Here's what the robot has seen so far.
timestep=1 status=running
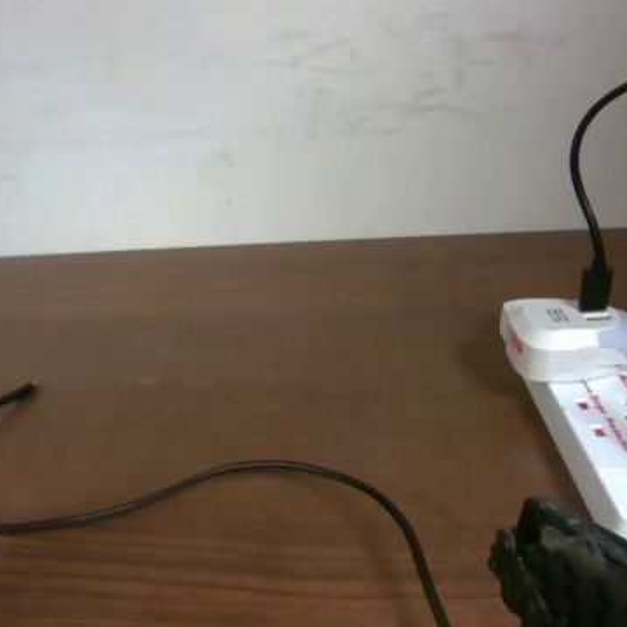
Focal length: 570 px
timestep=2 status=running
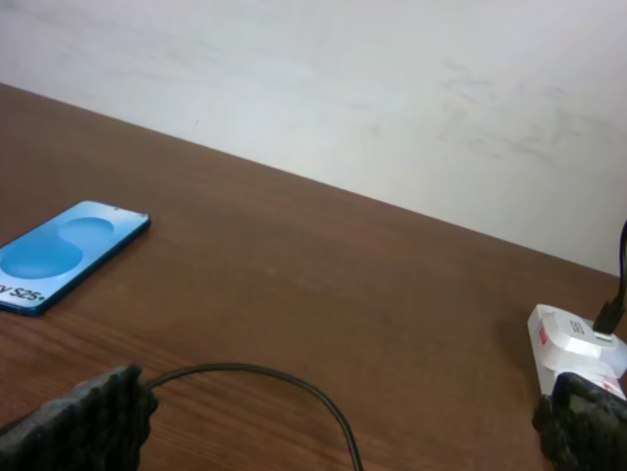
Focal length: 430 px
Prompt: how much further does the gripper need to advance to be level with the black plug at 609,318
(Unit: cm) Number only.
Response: 21.8

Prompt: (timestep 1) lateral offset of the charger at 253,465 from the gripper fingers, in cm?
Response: 0.2 to the right

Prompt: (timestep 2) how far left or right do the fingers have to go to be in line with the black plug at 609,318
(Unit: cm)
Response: 21.3 to the right

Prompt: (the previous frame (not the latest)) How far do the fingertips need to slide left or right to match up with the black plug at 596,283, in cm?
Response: 21.0 to the right

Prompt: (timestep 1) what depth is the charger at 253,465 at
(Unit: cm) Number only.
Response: 33.6

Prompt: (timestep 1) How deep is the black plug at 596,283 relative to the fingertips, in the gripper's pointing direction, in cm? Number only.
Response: 24.8

